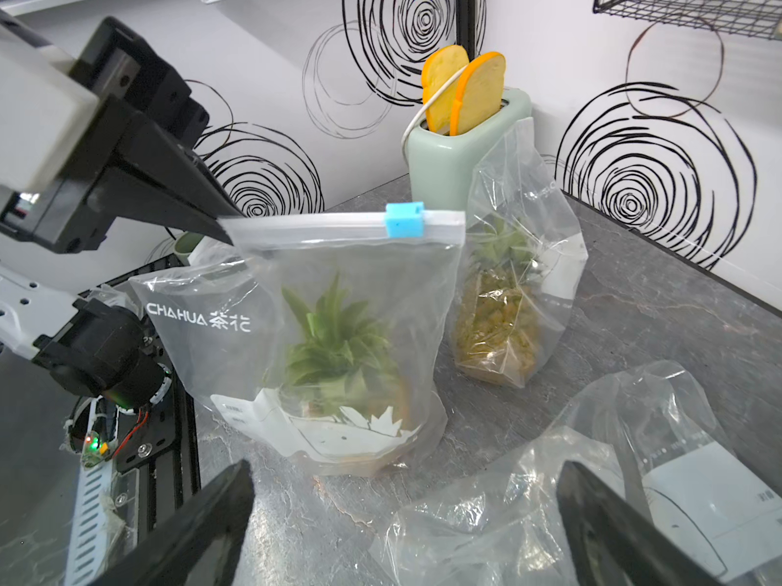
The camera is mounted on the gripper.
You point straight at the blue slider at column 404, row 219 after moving 0.2 centimeters to the left and 5.0 centimeters up.
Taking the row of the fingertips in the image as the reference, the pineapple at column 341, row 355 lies above it.
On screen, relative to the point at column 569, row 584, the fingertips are higher.
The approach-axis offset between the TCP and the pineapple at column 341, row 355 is 10.9 centimeters.
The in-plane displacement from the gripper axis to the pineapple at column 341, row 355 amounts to 4.3 centimeters to the left and 4.1 centimeters down.
